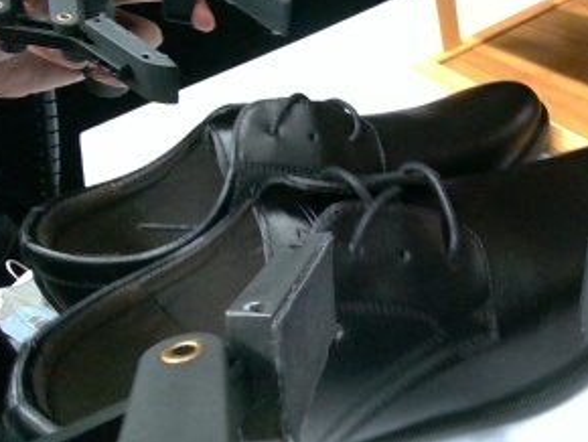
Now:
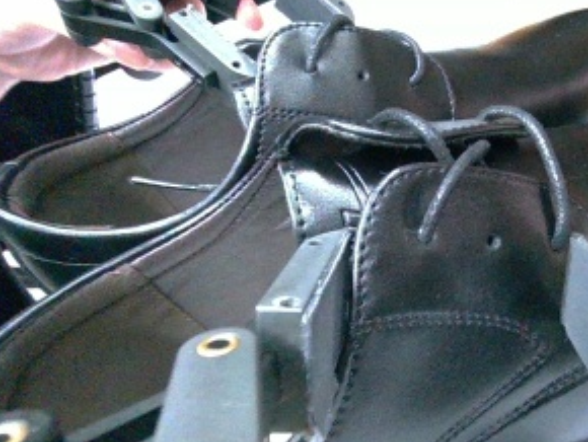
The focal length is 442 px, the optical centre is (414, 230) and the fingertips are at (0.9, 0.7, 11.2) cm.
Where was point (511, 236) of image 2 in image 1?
[418, 251]
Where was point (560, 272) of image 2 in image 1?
[454, 276]
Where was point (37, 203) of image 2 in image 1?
[58, 239]
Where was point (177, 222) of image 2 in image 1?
[172, 249]
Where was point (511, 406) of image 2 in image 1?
[418, 374]
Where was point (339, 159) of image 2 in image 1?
[299, 203]
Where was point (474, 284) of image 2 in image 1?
[390, 284]
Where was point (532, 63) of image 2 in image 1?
[451, 125]
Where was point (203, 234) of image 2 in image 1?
[194, 259]
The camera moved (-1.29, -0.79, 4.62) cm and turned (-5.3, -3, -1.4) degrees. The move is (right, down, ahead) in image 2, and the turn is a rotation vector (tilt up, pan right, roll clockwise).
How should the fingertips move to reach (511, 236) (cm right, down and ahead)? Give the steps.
Same point in image 1: (418, 251)
Lens distortion: small
Corrected for the turn = (418, 251) rotated by (5.3, 3, 1.4) degrees = (441, 210)
Shift in x = 441 - 511 = -70 px
Pixels from centre = 441 - 414 = 27 px
Depth = (focal length * move right - pixels from centre * move ahead) / shift = (442 * (-1.29) - 27 * 4.62) / (-70) = (-570.18 - 124.74) / (-70) = -694.92 / (-70) = 9.9 cm
Right of the camera = (x - centre x) * depth / focal length = (511 - 414) * 9.9 / 442 = 2.2 cm
Down from the camera = (y - centre y) * depth / focal length = (236 - 230) * 9.9 / 442 = 0.1 cm
From the fingertips = (right, down, depth) - fingertips = (2.2, 0.1, 9.9) - (0.9, 0.7, 11.2) = (1.3, -0.6, -1.3) cm
Would the fingertips close on that exact spot? yes
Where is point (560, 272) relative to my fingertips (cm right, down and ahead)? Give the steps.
Same point in image 1: (454, 276)
Lens distortion: small
Corrected for the turn = (454, 276) rotated by (5.3, 3, 1.4) degrees = (477, 236)
Shift in x = 477 - 560 = -83 px
Pixels from centre = 477 - 414 = 63 px
Depth = (focal length * move right - pixels from centre * move ahead) / shift = (442 * (-1.29) - 63 * 4.62) / (-83) = (-570.18 - 291.06) / (-83) = -861.24 / (-83) = 10.4 cm
Right of the camera = (x - centre x) * depth / focal length = (560 - 414) * 10.4 / 442 = 3.4 cm
Down from the camera = (y - centre y) * depth / focal length = (272 - 230) * 10.4 / 442 = 1.0 cm
From the fingertips = (right, down, depth) - fingertips = (3.4, 1.0, 10.4) - (0.9, 0.7, 11.2) = (2.5, 0.3, -0.8) cm
Would the fingertips close on that exact spot? maybe
